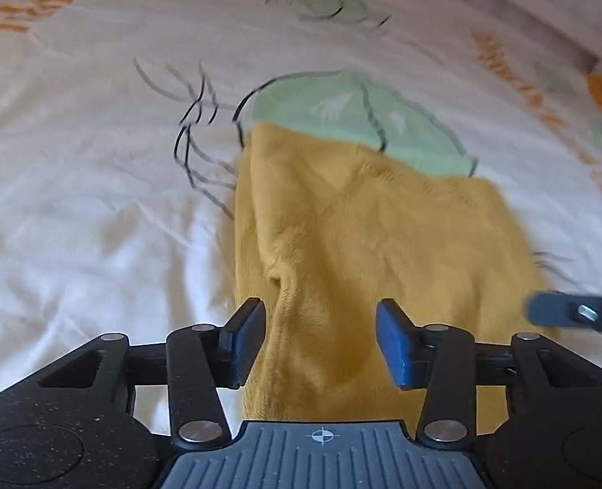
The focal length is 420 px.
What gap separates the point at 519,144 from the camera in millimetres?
480

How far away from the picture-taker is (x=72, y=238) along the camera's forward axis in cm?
18.8

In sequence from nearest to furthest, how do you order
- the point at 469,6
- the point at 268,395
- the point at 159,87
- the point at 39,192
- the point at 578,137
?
1. the point at 268,395
2. the point at 39,192
3. the point at 159,87
4. the point at 578,137
5. the point at 469,6

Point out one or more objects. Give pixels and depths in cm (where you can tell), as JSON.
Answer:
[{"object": "white duvet", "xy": [48, 205], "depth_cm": 19.6}, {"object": "mustard-yellow knit garment", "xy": [372, 233]}]

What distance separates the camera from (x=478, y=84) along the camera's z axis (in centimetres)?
60.8

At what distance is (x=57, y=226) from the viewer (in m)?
0.189

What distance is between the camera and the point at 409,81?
51.0 cm

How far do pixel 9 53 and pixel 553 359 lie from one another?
0.421 meters

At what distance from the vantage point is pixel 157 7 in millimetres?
445

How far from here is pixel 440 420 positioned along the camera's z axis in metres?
0.065

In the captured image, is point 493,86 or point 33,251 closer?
point 33,251

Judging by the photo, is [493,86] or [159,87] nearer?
[159,87]

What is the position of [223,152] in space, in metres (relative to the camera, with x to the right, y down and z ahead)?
(-0.055, -0.065, 0.287)

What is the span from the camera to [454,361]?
86 millimetres

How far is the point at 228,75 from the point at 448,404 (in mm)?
377

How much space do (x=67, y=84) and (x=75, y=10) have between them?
191 mm

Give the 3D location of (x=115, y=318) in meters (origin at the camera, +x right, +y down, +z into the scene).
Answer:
(-0.082, 0.034, 0.169)

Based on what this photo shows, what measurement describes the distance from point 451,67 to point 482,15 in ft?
1.712
